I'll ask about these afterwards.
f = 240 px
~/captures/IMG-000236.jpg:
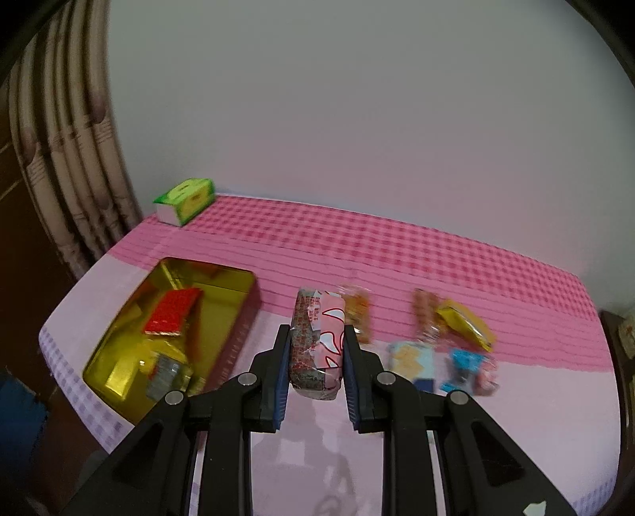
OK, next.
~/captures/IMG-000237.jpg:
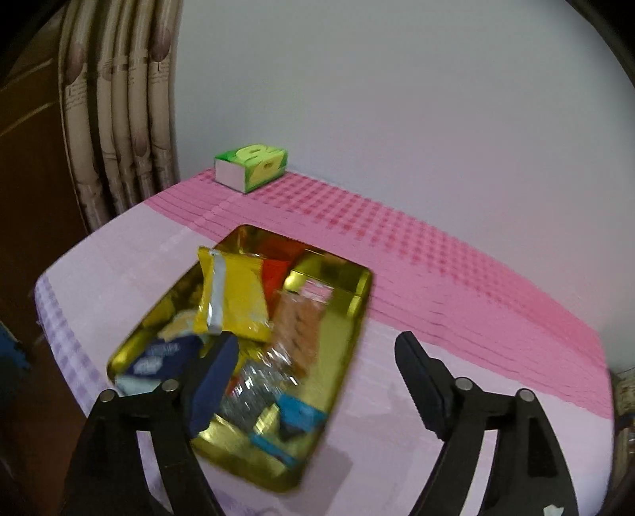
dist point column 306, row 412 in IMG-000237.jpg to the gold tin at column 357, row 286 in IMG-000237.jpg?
I'd say 161 mm.
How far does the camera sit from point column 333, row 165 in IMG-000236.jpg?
It's about 469 mm away.
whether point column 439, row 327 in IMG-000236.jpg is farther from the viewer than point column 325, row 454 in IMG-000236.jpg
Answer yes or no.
Yes
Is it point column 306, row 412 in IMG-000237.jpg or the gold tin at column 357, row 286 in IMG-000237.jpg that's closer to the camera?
I'd say point column 306, row 412 in IMG-000237.jpg.
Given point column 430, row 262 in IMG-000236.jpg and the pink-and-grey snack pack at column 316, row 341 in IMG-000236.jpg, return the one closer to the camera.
The pink-and-grey snack pack at column 316, row 341 in IMG-000236.jpg is closest.
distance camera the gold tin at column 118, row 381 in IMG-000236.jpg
It's 224 mm away.
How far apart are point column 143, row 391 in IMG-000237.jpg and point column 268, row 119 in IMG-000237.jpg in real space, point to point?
Approximately 593 mm.
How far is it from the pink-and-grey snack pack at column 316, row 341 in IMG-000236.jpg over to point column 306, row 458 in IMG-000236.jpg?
That's roughly 179 mm.
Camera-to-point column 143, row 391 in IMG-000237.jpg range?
About 114 mm from the camera.
